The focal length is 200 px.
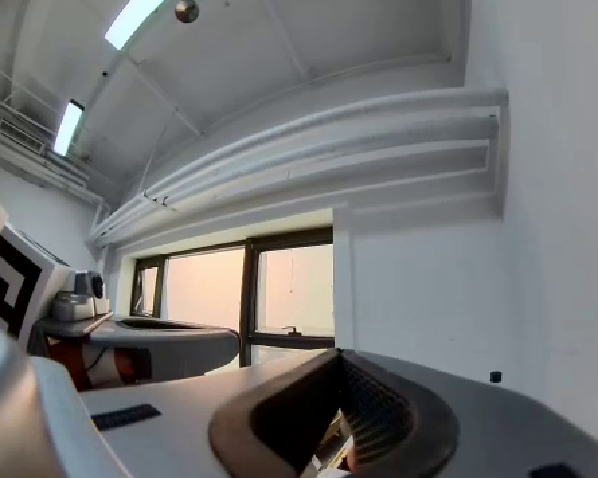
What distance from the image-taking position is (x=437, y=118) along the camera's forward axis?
847mm

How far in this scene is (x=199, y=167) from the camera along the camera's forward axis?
135.5 cm

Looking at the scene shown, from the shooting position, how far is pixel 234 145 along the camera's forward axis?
3.931 ft

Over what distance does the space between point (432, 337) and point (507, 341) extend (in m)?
0.423

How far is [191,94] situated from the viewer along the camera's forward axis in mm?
2081

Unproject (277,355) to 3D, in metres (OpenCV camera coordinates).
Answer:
(-0.214, 0.978, 1.597)

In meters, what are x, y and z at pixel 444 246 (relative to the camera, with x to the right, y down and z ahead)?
(0.808, 0.032, 0.952)

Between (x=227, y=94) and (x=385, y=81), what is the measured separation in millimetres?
1701

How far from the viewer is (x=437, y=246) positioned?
38.27 inches

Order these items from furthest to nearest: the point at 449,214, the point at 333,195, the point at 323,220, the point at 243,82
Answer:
the point at 243,82, the point at 323,220, the point at 333,195, the point at 449,214

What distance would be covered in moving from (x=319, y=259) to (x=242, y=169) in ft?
2.894

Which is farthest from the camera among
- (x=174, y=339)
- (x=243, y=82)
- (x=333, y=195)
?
(x=243, y=82)

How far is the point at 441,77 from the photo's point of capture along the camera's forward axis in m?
1.221

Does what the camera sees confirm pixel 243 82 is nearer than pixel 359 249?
No

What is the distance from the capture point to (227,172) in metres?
1.448

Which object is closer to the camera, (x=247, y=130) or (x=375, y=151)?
(x=375, y=151)

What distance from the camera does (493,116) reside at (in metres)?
0.689

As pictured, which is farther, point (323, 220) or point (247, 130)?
point (247, 130)

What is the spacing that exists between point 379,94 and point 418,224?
47.41 inches

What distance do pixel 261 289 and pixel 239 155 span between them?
1.153m

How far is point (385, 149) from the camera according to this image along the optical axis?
3.589 feet

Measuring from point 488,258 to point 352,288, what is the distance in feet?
2.652

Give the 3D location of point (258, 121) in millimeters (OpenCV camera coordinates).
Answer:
(-456, -1222, 2026)
